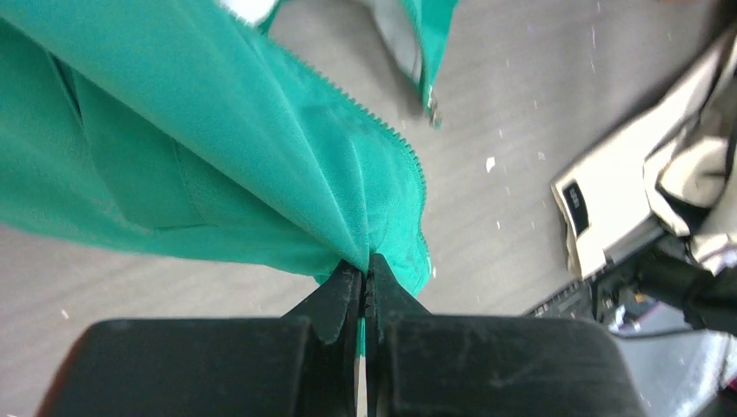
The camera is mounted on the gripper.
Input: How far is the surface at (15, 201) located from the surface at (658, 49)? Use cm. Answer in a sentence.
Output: From the surface at (15, 201) to the surface at (658, 49) it is 52.7 cm.
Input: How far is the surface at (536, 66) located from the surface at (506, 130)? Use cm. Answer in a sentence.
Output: From the surface at (536, 66) to the surface at (506, 130) it is 5.8 cm.
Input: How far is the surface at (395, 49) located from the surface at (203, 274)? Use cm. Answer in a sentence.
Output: From the surface at (395, 49) to the surface at (203, 274) it is 19.3 cm.
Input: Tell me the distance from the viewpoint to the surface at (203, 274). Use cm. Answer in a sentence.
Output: Seen from the camera, the surface at (203, 274) lies at a depth of 24.0 cm.
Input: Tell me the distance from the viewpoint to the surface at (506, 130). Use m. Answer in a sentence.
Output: The z-distance from the camera to the surface at (506, 130) is 0.321 m.
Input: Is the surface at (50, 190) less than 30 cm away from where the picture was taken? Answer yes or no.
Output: yes
